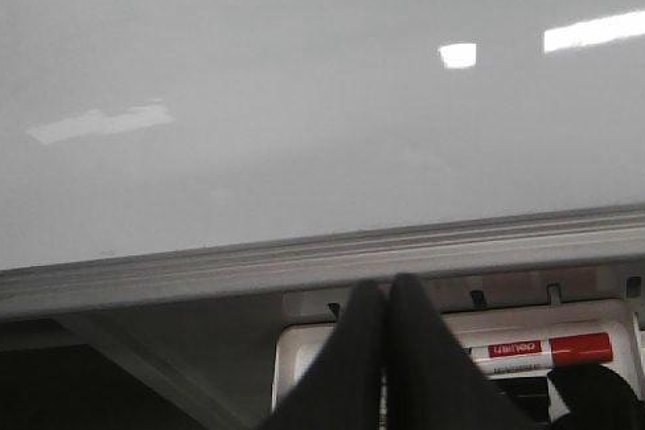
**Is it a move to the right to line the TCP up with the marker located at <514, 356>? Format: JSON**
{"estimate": true}

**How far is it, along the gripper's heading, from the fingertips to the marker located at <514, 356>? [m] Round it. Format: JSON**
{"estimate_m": 0.19}

